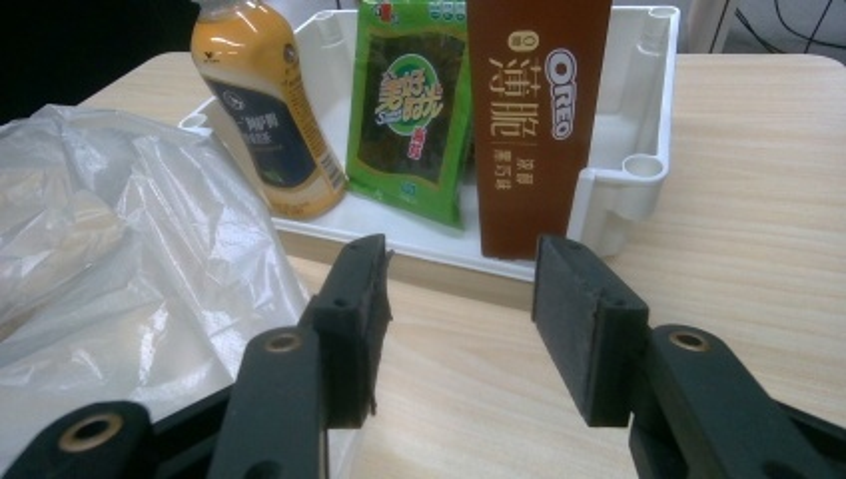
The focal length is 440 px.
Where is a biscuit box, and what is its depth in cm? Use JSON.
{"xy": [533, 120], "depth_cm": 19.4}
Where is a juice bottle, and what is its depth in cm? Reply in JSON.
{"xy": [260, 110], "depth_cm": 26.3}
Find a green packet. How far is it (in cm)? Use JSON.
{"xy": [414, 110], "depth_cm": 28.2}
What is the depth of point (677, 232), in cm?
26.4
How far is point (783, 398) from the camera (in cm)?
19.1
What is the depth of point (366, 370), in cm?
7.6
